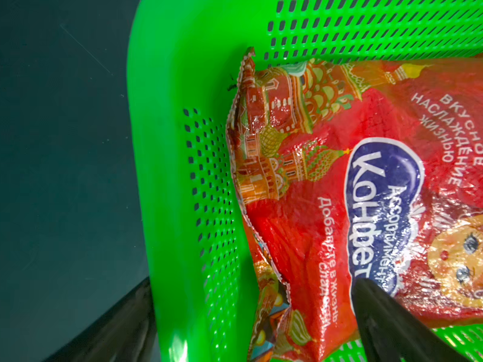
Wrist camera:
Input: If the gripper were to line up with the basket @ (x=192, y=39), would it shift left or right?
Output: left
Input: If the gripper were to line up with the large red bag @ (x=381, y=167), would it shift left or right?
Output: right
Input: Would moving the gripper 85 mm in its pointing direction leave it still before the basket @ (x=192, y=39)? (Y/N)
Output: N
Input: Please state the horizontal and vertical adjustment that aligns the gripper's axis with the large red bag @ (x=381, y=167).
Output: 73 mm to the right; 38 mm up
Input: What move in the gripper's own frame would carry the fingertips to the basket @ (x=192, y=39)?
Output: 30 mm to the left; 98 mm up; 44 mm forward
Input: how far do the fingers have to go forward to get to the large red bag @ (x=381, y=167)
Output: roughly 48 mm
